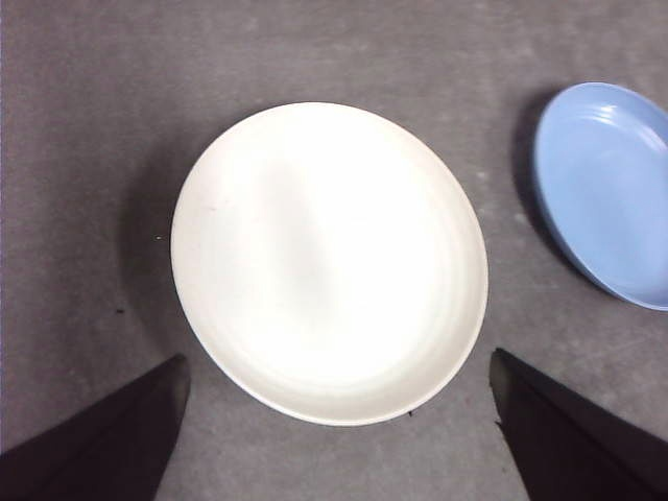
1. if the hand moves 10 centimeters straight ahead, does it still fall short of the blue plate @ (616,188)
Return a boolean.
True
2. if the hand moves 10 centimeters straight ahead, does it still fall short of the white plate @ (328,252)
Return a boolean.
True
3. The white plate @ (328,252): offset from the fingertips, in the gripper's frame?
The TCP reaches the white plate @ (328,252) after a tool-frame translation of 1.0 centimeters to the left, 4.0 centimeters down and 19.1 centimeters forward.
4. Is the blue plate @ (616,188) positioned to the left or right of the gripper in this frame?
The lateral correction needed for the blue plate @ (616,188) is to the right.
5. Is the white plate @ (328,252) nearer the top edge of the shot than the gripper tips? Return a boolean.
True.
